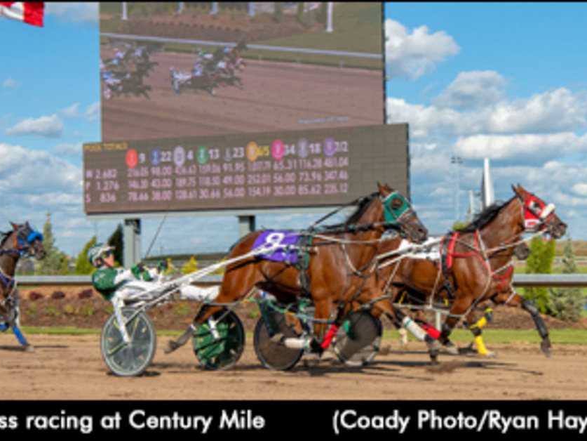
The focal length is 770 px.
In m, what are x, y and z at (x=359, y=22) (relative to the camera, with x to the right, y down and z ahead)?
(2.30, -6.92, 26.90)

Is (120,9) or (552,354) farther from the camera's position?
(120,9)

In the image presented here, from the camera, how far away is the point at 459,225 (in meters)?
26.0

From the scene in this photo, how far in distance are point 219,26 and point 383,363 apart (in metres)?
22.3

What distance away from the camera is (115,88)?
30385 mm

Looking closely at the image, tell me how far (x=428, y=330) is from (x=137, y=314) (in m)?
3.37

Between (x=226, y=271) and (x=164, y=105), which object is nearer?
(x=226, y=271)

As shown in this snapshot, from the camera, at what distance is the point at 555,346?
42.4 feet

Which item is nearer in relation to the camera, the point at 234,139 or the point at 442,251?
the point at 442,251

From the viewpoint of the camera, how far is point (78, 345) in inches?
554

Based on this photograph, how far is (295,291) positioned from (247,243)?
84cm

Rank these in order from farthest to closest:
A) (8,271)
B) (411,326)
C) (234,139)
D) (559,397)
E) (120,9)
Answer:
(120,9)
(234,139)
(8,271)
(411,326)
(559,397)

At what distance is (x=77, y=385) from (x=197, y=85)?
22691 millimetres

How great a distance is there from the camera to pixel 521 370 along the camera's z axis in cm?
967

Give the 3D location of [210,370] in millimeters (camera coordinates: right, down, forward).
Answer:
(-1033, 1853, 9507)

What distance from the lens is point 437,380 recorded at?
8.73 meters

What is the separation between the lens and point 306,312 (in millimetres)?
10153

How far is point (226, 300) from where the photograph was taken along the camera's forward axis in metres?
9.03

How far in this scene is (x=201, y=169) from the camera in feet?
87.1

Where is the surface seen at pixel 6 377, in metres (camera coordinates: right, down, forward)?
(-3.50, 1.91, 9.33)

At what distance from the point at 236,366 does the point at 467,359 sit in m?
3.33

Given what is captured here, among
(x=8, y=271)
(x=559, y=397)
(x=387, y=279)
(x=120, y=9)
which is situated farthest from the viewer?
(x=120, y=9)

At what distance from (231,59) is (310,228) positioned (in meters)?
21.6
